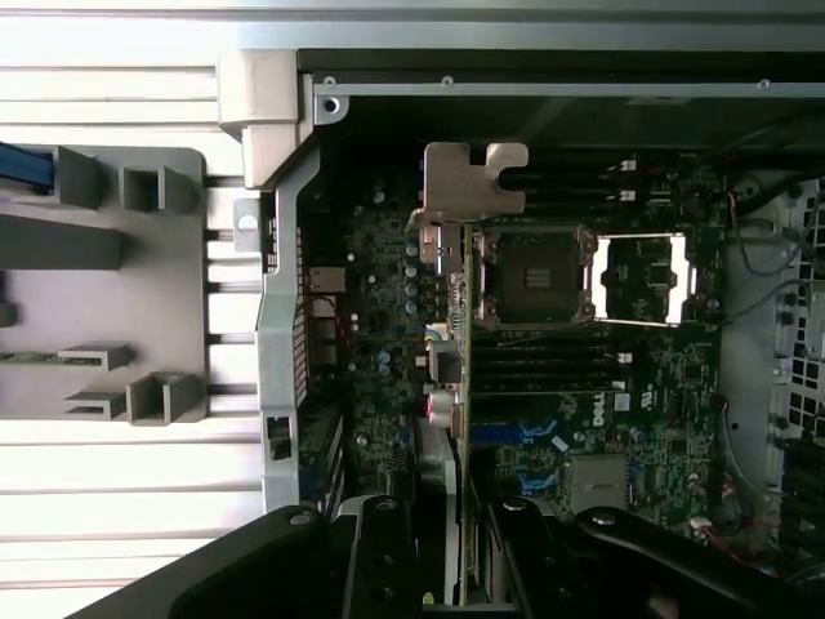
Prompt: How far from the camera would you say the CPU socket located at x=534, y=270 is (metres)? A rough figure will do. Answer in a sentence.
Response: From where the picture was taken, the CPU socket located at x=534, y=270 is about 0.37 m away.

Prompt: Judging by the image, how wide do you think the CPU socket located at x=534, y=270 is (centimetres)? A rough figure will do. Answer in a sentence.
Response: The CPU socket located at x=534, y=270 is approximately 8 cm in width.

